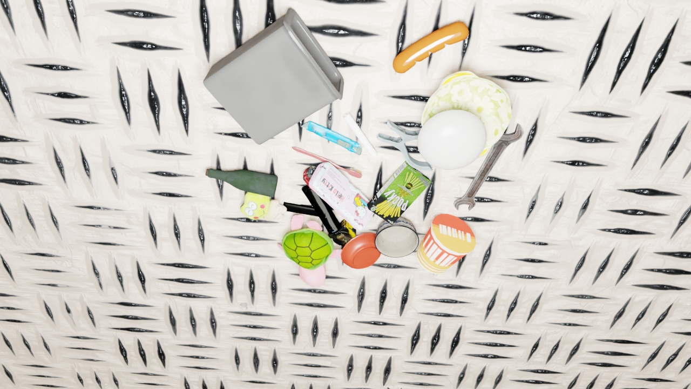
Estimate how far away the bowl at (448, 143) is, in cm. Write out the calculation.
Edge pixels: (417, 139), (486, 139)
Real span: about 14.8 cm
Span in the image = 486 - 417 = 69 px
Focal length: about 500 px
Distance = focal length * real span / span in the image = 500 * 14.8 / 69 = 107.2 cm
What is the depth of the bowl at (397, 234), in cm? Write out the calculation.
Edge pixels: (375, 238), (419, 238)
Real span: about 11.6 cm
Span in the image = 419 - 375 = 44 px
Distance = focal length * real span / span in the image = 500 * 11.6 / 44 = 131.8 cm
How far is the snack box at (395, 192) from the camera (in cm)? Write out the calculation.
Edge pixels: (418, 170), (377, 215)
Real span: about 15.0 cm
Span in the image = sqrt((418 - 377)^2 + (215 - 170)^2) = 61 px
Distance = focal length * real span / span in the image = 500 * 15.0 / 61 = 123.0 cm
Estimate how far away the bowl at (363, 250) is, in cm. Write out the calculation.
Edge pixels: (340, 253), (380, 253)
Real span: about 10.8 cm
Span in the image = 380 - 340 = 40 px
Distance = focal length * real span / span in the image = 500 * 10.8 / 40 = 135.0 cm
